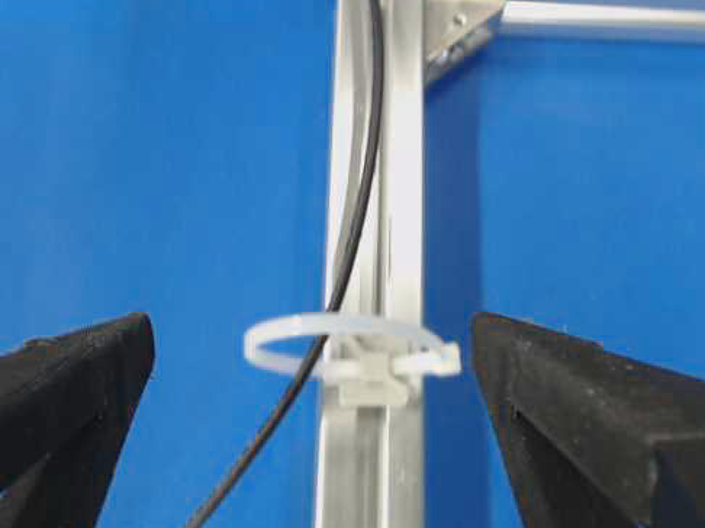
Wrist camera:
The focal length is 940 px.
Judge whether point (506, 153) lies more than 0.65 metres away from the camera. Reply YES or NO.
NO
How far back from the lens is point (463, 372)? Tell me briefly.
Estimated at 0.295 metres.
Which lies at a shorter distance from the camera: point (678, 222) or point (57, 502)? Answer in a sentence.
Point (57, 502) is nearer the lens.
